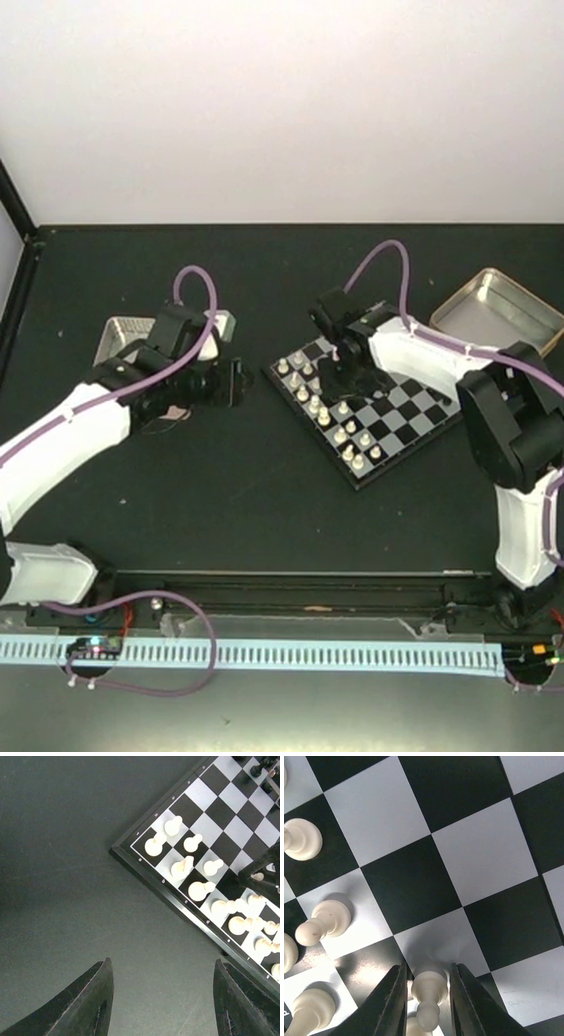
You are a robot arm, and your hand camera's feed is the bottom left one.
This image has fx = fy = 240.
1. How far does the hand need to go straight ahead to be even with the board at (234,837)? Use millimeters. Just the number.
211
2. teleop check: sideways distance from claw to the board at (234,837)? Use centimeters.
right 8.1
